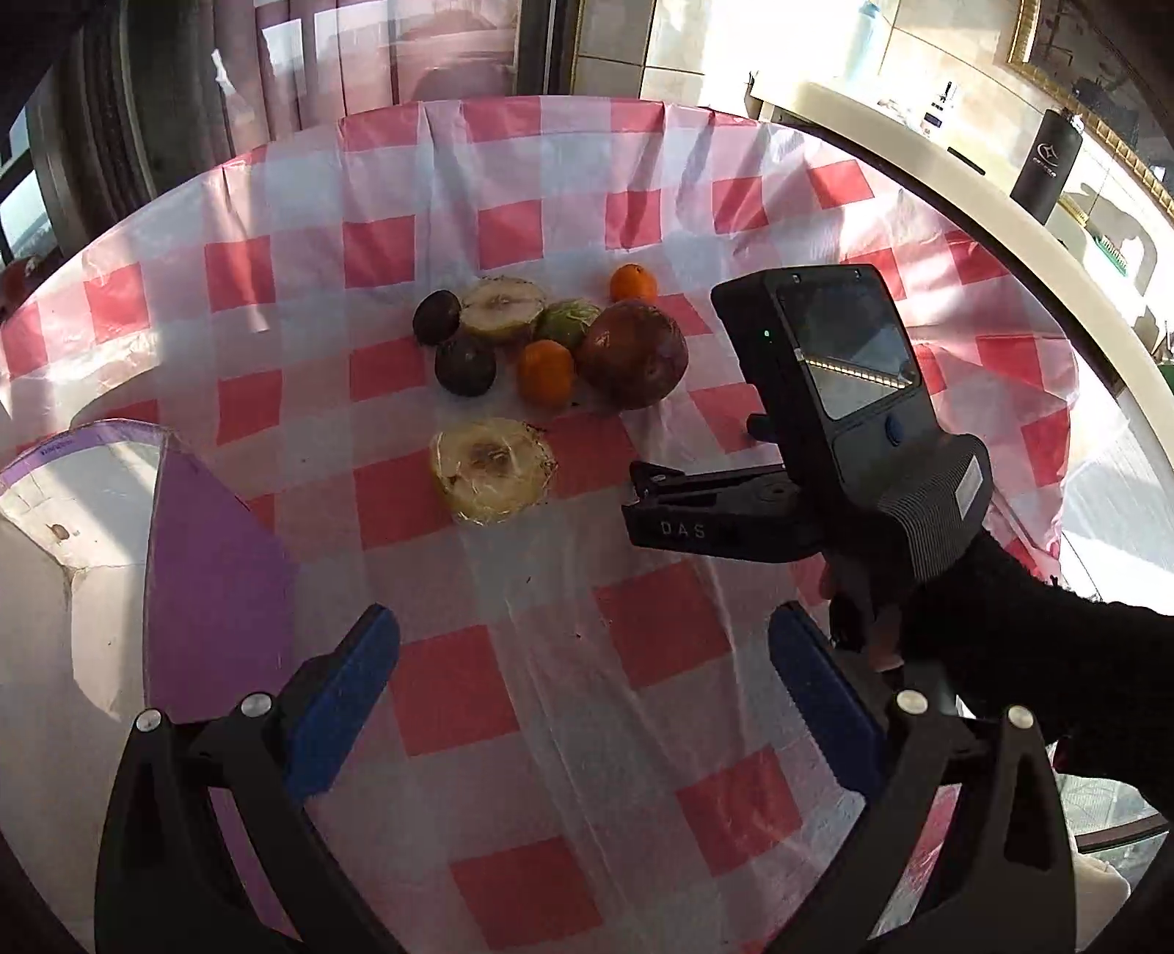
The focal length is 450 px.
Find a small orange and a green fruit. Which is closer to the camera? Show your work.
Small orange: pixel (544, 365), depth ≈ 25.8 cm
Green fruit: pixel (564, 323), depth ≈ 28.8 cm
Compare the depths: 25.8 < 28.8
Closer: small orange
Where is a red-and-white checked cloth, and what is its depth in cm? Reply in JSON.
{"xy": [585, 759], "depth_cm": 18.1}
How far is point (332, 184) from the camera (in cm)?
22.0
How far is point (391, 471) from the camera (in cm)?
25.0
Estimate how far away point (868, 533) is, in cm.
11.1
